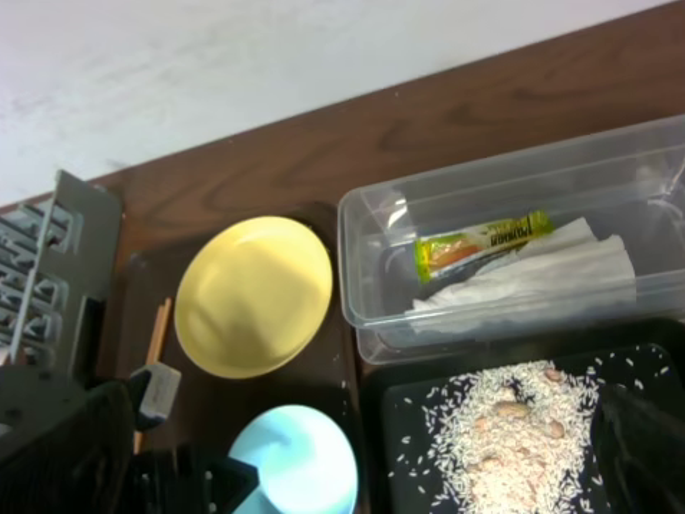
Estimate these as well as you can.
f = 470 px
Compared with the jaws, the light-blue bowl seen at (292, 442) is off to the left.
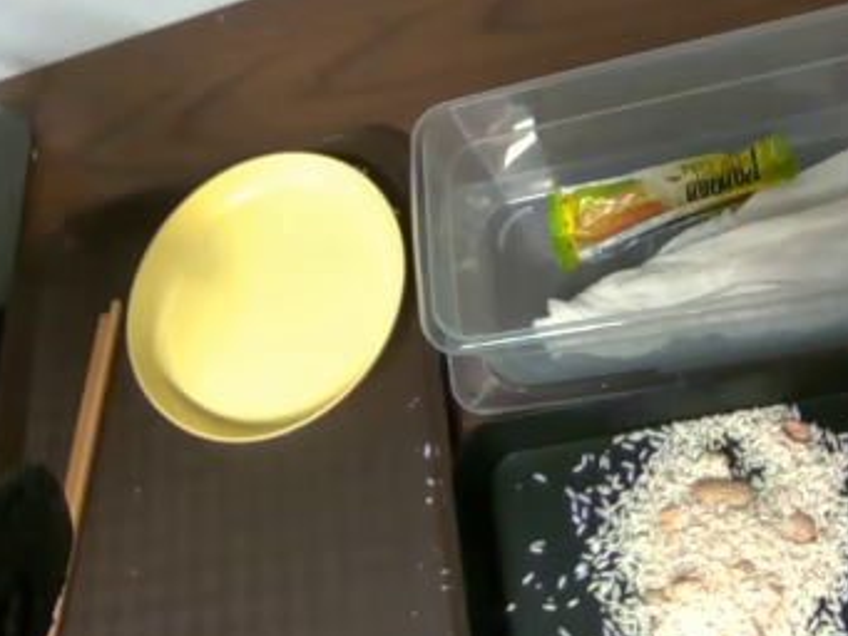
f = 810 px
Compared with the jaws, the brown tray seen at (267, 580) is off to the left.
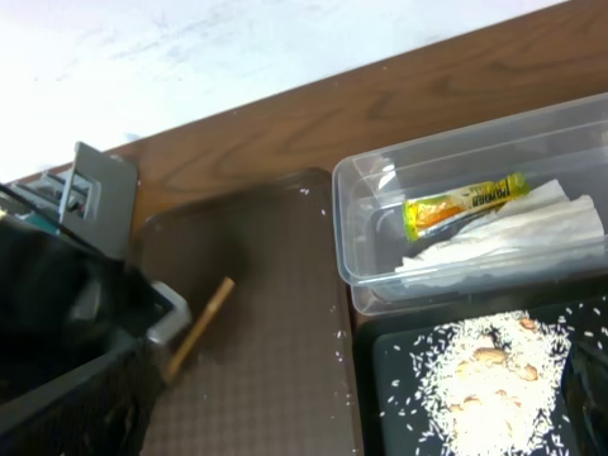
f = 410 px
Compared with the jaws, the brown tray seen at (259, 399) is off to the left.
